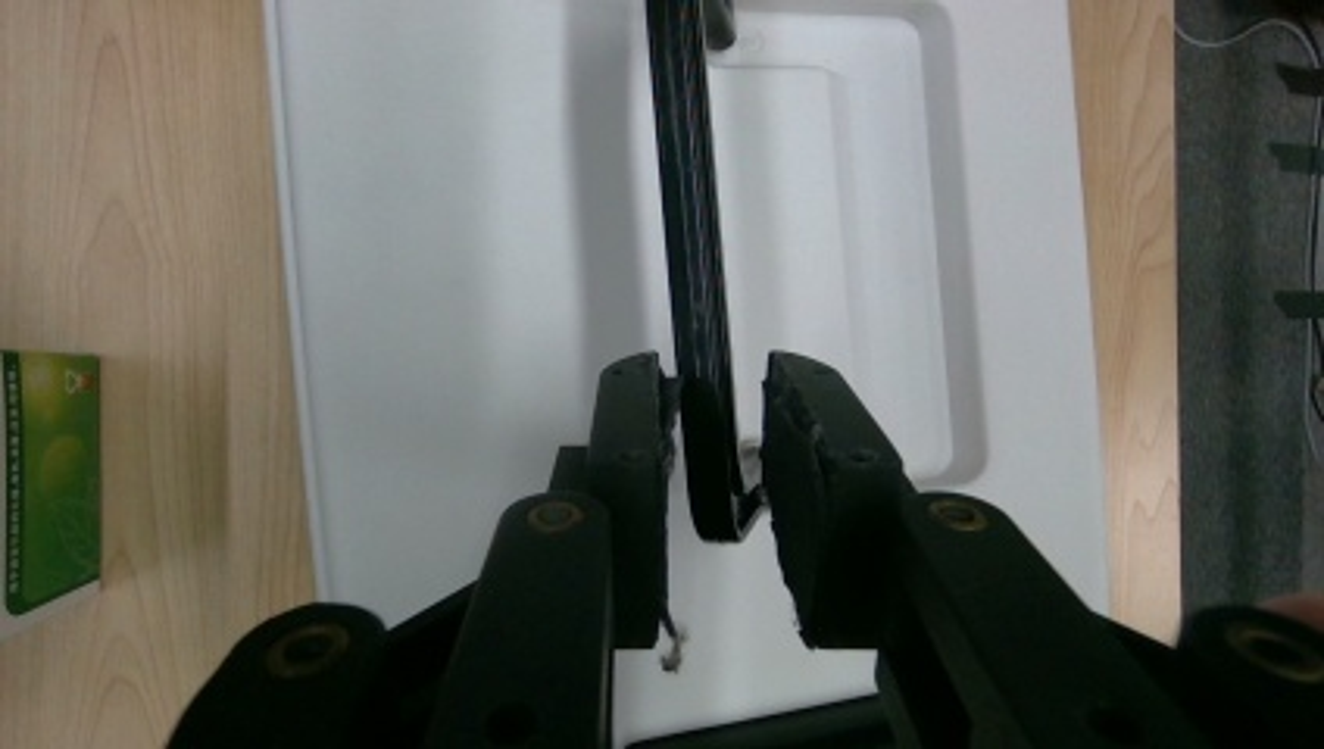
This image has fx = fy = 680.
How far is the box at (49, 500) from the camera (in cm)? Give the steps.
True size ~ 8.3 cm
Edges: (49, 354), (49, 613)
Size in pixels = 613 - 354 = 259 px
Depth = focal length * true size / size in pixels = 680 * 8.3 / 259 = 21.8 cm
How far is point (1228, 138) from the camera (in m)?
1.117
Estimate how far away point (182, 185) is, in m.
0.249
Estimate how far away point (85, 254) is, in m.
0.243
